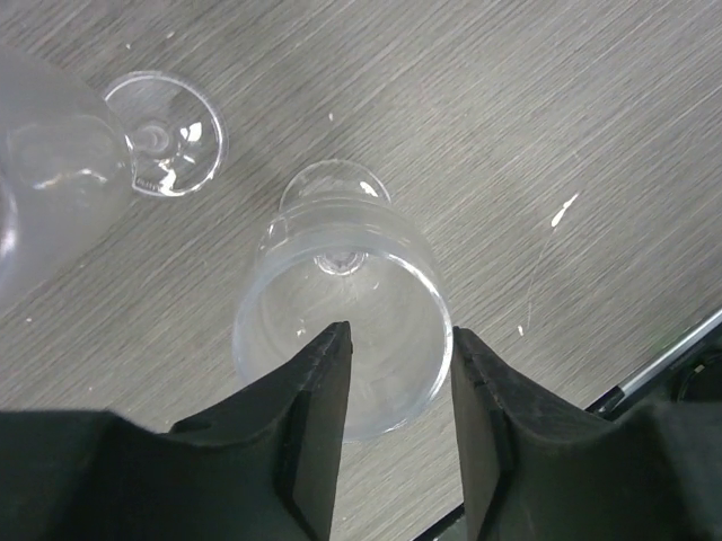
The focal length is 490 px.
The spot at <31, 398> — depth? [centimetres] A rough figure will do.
31 centimetres
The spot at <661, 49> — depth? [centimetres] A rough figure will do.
29 centimetres
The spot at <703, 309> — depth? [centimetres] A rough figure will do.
36 centimetres
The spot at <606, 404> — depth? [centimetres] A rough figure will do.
37 centimetres
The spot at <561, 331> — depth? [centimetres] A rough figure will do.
35 centimetres
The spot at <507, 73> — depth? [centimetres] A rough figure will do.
29 centimetres
